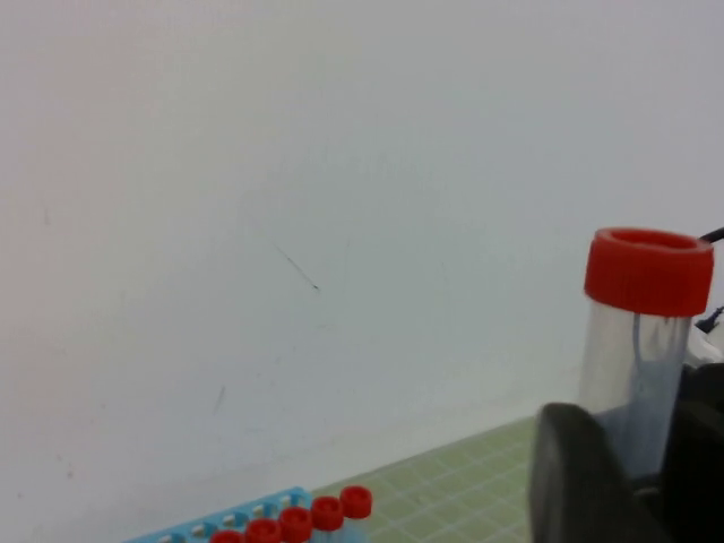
* **the cap seen at (x=355, y=498) z-depth:** 0.54 m
* **the cap seen at (x=355, y=498) width estimate:** 0.02 m
